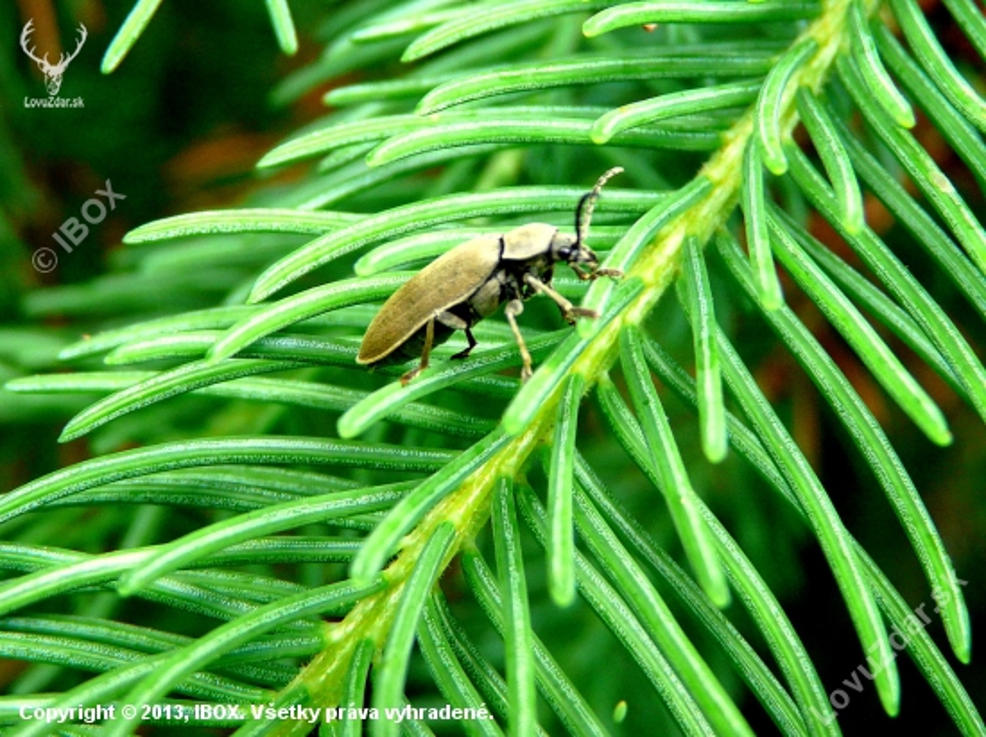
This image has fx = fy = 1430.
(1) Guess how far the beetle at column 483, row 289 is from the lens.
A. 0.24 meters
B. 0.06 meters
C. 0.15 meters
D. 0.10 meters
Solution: B
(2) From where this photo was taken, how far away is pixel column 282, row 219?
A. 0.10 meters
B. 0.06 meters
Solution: B
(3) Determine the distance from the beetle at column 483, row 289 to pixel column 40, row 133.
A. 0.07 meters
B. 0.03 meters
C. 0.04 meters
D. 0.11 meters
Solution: C
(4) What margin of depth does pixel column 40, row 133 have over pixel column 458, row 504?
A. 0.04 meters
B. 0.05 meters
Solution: A
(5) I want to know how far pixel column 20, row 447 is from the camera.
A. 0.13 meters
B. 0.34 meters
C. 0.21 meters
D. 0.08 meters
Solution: D
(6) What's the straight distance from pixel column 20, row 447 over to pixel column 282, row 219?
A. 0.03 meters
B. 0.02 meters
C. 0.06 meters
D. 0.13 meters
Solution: A
